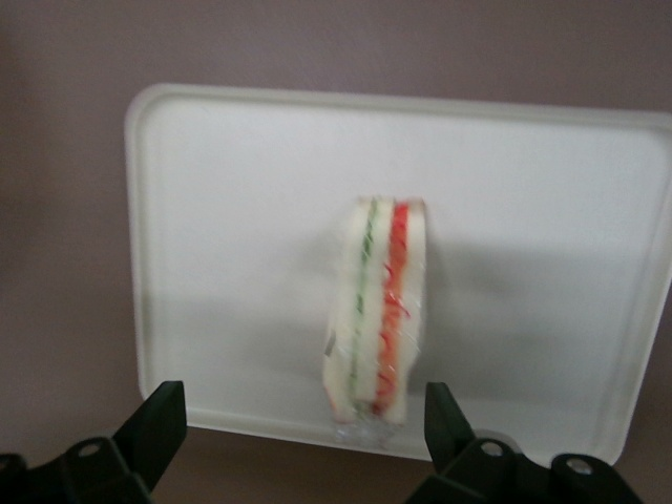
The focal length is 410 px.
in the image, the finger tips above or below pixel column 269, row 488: Above
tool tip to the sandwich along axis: 2.8 inches
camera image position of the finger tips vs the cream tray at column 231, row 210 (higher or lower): Lower
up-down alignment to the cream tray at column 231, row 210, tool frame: Up by 2.5 inches
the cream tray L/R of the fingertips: Left
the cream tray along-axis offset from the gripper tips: 6.0 inches
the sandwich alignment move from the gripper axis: Right by 1.4 inches, up by 0.4 inches
